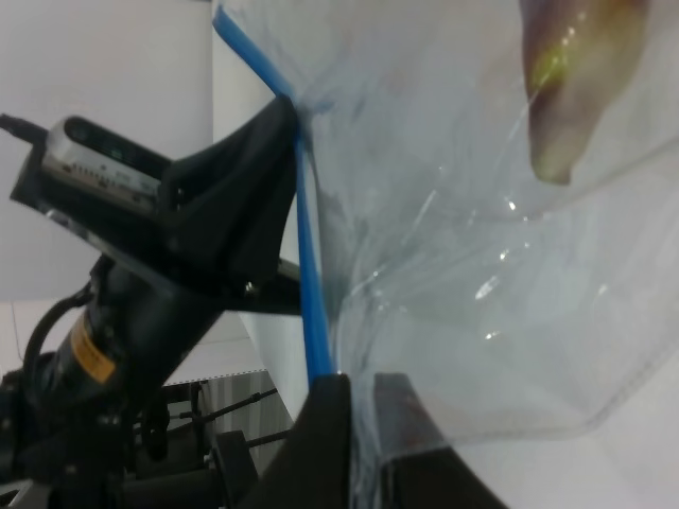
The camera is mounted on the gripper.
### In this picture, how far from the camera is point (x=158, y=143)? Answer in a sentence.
The estimated depth of point (x=158, y=143) from the camera is 79.5 cm.

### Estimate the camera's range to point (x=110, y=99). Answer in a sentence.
From the lens, point (x=110, y=99) is about 74.2 cm away.

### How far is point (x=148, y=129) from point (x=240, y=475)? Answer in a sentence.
The Euclidean distance from point (x=148, y=129) to point (x=240, y=475) measures 43.2 cm.

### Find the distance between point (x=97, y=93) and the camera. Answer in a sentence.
The camera sees point (x=97, y=93) at a depth of 73.2 cm.

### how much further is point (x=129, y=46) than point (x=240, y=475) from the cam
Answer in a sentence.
The distance from the camera to point (x=129, y=46) minus the distance to point (x=240, y=475) comes out to 14.5 cm.

